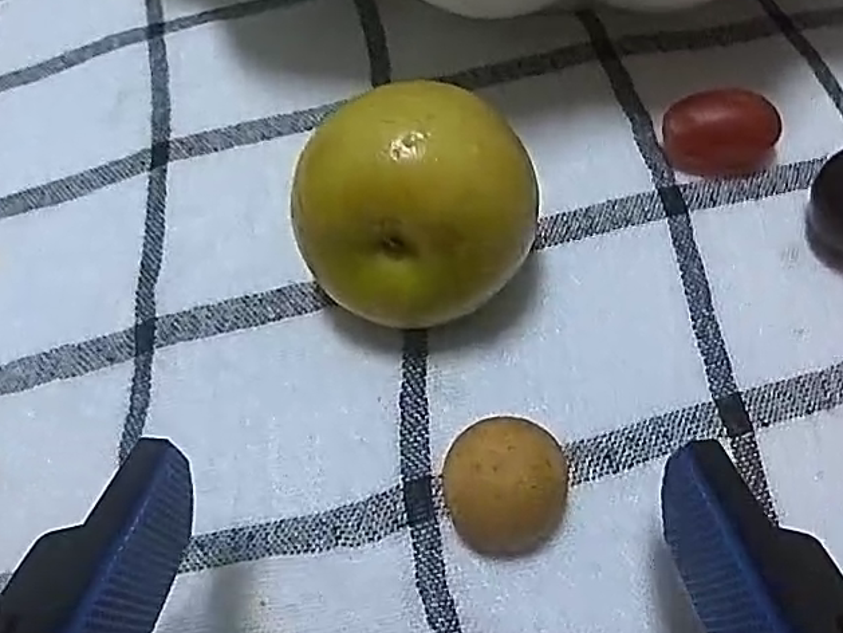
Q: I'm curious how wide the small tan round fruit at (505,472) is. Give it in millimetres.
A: roughly 21 millimetres
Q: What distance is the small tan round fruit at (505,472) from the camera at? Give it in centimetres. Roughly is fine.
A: roughly 13 centimetres
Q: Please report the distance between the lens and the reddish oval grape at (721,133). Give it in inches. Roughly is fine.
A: roughly 7 inches
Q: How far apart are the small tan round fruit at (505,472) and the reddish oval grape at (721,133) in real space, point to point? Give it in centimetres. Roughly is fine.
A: roughly 10 centimetres
